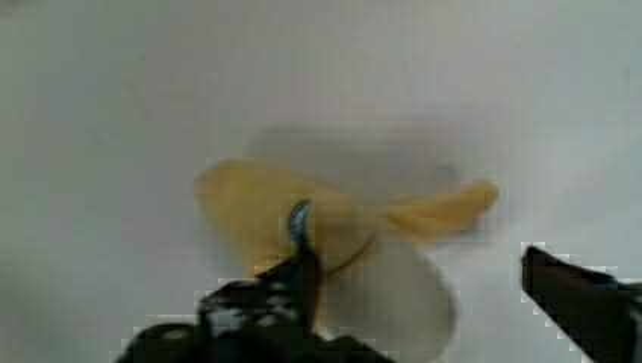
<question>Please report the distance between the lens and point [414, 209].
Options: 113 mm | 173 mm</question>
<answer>173 mm</answer>
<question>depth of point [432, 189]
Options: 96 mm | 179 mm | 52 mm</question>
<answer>179 mm</answer>
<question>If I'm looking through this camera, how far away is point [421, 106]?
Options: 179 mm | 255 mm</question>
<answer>179 mm</answer>
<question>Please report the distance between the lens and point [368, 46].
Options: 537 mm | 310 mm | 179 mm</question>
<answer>179 mm</answer>
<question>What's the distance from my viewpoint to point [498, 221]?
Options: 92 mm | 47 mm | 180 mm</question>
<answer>180 mm</answer>
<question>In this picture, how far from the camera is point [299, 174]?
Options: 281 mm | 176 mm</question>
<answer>176 mm</answer>
